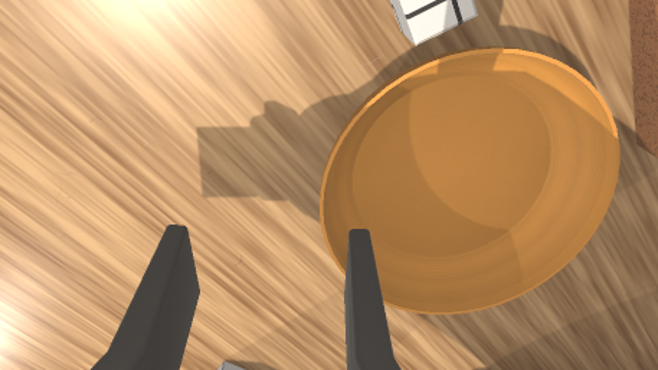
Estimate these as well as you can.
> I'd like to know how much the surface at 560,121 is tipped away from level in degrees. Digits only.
42
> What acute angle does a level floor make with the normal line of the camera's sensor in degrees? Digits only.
62
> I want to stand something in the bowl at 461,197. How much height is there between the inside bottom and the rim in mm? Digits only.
18
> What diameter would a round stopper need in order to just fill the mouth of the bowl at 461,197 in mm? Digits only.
91
